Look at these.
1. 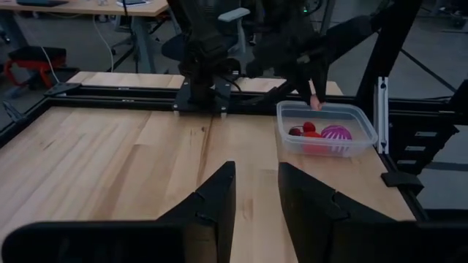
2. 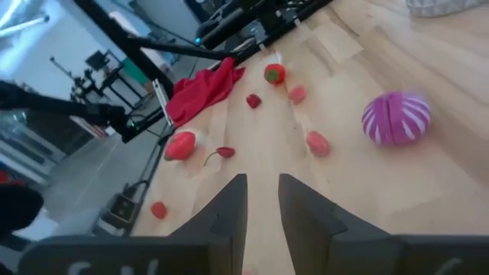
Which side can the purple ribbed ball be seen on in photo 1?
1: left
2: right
2

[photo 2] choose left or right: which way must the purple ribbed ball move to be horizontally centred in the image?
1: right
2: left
2

